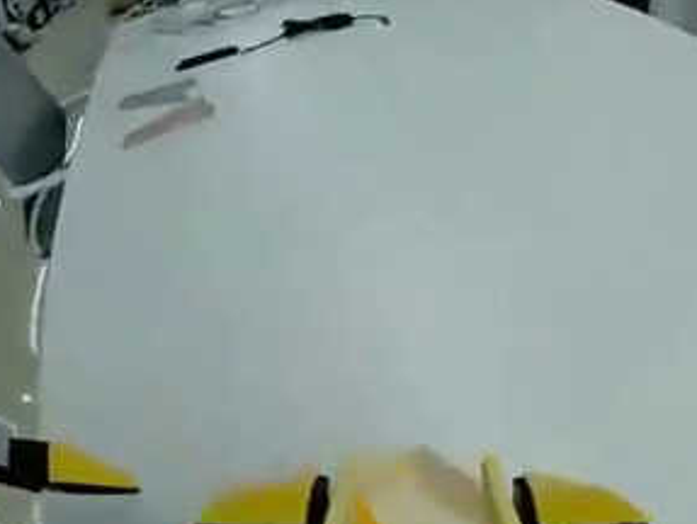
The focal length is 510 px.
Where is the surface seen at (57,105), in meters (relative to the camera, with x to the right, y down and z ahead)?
(-0.930, -0.475, 1.367)

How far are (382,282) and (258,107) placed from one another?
15.68 inches

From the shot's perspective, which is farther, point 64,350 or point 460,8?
point 460,8

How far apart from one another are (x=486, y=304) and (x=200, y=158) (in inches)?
15.97

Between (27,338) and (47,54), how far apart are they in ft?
12.303

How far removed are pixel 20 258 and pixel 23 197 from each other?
4.196 feet

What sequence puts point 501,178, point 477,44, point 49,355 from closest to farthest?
point 49,355, point 501,178, point 477,44

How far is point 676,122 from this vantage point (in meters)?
0.571

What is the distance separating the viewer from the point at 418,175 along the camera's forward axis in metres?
0.532

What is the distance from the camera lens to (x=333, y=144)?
0.601 meters

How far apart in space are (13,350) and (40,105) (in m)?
0.934

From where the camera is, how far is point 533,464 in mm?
292

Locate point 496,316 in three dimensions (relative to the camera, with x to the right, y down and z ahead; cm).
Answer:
(11.4, 4.3, 38.4)

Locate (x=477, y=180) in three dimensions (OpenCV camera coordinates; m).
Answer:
(0.132, -0.085, 0.515)

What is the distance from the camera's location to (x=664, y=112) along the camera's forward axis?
0.590 m

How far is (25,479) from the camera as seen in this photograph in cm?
20.6

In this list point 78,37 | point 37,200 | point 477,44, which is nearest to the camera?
point 477,44

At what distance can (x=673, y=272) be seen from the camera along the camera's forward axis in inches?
15.17

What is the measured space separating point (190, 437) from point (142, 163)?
420 millimetres

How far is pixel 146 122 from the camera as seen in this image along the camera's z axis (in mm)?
725

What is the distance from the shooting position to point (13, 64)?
1209 mm

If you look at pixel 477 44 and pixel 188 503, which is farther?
pixel 477 44

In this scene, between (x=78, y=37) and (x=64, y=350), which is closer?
(x=64, y=350)
